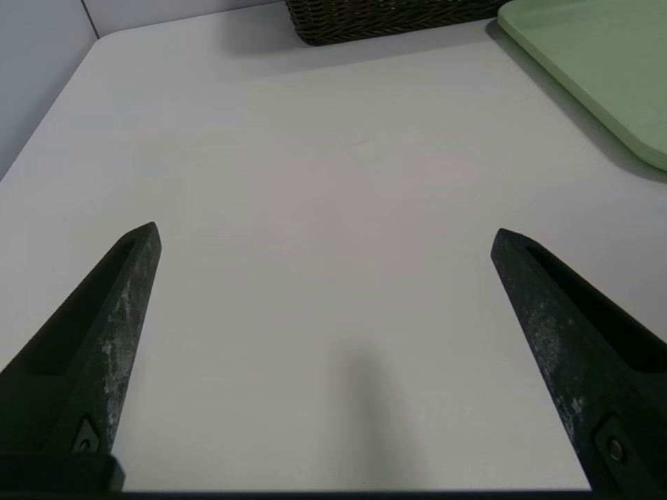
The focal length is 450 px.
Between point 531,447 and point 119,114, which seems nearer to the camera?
point 531,447

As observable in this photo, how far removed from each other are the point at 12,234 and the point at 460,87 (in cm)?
33.7

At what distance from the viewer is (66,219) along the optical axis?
284mm

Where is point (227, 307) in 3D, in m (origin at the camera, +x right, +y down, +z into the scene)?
(-0.053, 0.029, 0.221)

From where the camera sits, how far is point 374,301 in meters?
0.216

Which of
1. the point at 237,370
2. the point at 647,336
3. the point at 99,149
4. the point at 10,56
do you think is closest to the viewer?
the point at 647,336

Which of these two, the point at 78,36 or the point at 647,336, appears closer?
the point at 647,336

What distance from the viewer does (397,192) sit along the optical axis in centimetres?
27.1

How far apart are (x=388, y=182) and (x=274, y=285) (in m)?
0.100

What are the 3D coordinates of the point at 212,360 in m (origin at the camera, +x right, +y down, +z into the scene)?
(-0.055, 0.050, 0.199)

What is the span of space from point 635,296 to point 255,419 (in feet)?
0.566

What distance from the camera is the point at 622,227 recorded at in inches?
9.31

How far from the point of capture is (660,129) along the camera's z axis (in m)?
0.285

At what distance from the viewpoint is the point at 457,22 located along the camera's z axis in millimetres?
437

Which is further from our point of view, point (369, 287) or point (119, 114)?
point (119, 114)

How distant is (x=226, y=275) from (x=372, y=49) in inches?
11.15

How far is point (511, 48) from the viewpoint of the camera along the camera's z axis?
1.270ft

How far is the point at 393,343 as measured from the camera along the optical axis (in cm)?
19.9

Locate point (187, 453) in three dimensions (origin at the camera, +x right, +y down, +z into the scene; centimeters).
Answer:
(-5.8, 8.1, 17.1)

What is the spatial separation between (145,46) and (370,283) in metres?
0.436

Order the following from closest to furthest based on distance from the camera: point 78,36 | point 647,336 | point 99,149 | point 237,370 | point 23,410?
1. point 23,410
2. point 647,336
3. point 237,370
4. point 99,149
5. point 78,36

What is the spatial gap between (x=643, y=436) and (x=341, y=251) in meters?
0.176

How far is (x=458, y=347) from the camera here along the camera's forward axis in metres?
0.196
